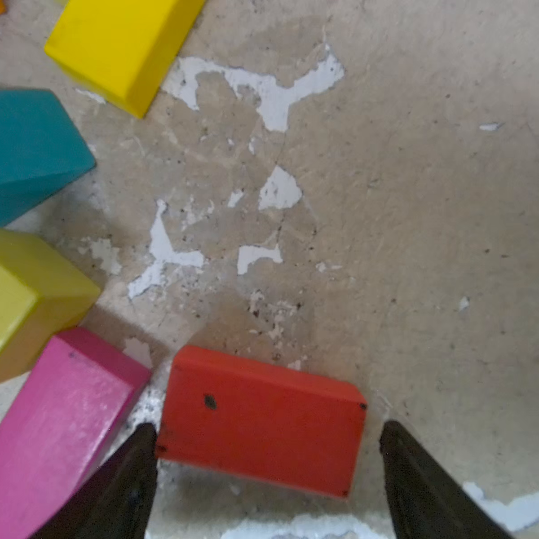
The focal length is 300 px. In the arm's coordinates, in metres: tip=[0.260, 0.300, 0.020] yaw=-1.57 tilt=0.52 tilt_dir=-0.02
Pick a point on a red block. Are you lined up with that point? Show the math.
Red block: pixel (255, 420)
Where the gripper would land: (264, 441)
Gap right in the picture ≈ -0.002 m
Gap up in the picture ≈ 0.009 m
Picture right, in the arm's axes = (cos(yaw), sin(yaw)) = (cos(-1.57), sin(-1.57)) = (0.001, -1.000)
Picture up, in the arm's axes = (-sin(yaw), cos(yaw)) = (1.000, 0.001)
Move = gap right · picture right + gap up · picture up = -0.002 · (0.001, -1.000) + 0.009 · (1.000, 0.001) = (0.009, 0.002) m
Goal = tip + move = (0.260, 0.300) + (0.009, 0.002) = (0.269, 0.302) m
Length of the move = √(0.009² + 0.002²) = 0.009 m
Lined up (within 0.02 m)? 0.009 < 0.02, so yes
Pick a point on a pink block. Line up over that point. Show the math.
Pink block: pixel (85, 384)
Where the gripper would land: (264, 441)
Gap right in the picture ≈ -0.053 m
Gap up in the picture ≈ 0.018 m
Picture right, in the arm's axes = (cos(yaw), sin(yaw)) = (cos(-1.57), sin(-1.57)) = (0.001, -1.000)
Picture up, in the arm's axes = (-sin(yaw), cos(yaw)) = (1.000, 0.001)
Move = gap right · picture right + gap up · picture up = -0.053 · (0.001, -1.000) + 0.018 · (1.000, 0.001) = (0.018, 0.053) m
Goal = tip + move = (0.260, 0.300) + (0.018, 0.053) = (0.278, 0.353) m
Length of the move = √(0.018² + 0.053²) = 0.056 m
Already lined up (within 0.02 m)? 0.056 ≥ 0.02, so no
